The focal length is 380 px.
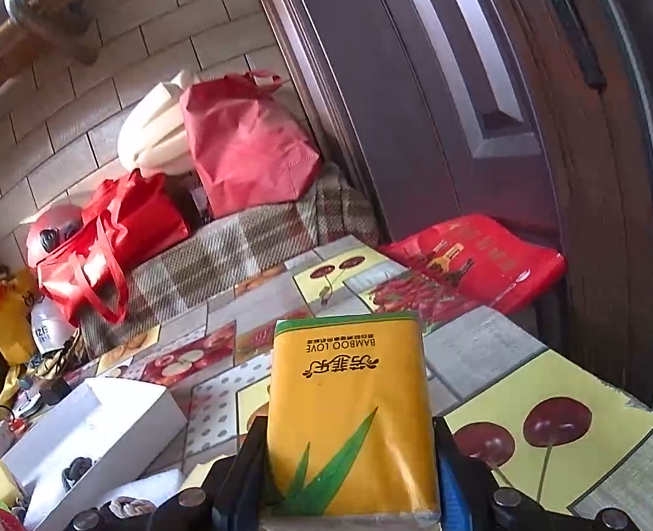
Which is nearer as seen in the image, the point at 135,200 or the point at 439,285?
the point at 439,285

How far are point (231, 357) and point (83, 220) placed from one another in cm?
69.2

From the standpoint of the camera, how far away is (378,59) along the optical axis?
72.4 centimetres

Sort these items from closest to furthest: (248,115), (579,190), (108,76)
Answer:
(579,190) → (248,115) → (108,76)

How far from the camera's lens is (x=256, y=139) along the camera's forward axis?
2.422ft

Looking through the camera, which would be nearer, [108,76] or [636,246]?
[636,246]

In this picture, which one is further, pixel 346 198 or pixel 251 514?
pixel 346 198

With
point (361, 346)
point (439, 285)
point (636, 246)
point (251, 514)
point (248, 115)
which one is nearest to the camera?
point (251, 514)

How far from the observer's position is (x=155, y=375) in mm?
463

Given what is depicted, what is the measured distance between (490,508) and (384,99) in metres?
0.798

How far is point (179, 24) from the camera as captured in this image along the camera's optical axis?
96.0 centimetres

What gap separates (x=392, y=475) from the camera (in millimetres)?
83

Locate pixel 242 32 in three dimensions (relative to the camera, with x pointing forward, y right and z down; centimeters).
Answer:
(100.2, -26.7, -74.3)

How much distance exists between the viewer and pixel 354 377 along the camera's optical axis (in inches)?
4.21

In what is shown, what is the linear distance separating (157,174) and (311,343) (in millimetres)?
866

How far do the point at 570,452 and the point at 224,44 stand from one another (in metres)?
1.248

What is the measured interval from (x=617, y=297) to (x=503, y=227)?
406 mm

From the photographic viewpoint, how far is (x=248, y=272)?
79.9cm

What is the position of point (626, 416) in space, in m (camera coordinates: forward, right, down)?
(0.136, 0.155, 0.071)

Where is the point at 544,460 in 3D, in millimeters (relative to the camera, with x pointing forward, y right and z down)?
(144, 107, 92)

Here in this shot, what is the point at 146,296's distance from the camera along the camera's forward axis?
780mm

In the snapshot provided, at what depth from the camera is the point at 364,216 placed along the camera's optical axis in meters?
0.787

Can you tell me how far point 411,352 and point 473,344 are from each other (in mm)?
168
